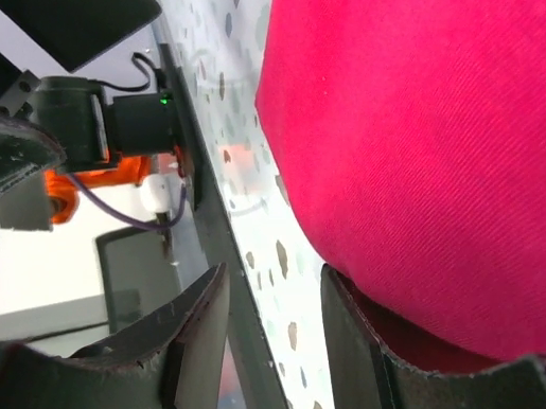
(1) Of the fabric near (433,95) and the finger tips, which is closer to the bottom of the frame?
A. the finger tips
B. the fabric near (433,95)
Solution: A
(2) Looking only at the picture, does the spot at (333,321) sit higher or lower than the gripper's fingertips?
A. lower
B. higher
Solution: A
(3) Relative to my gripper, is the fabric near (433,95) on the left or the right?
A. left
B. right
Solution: B
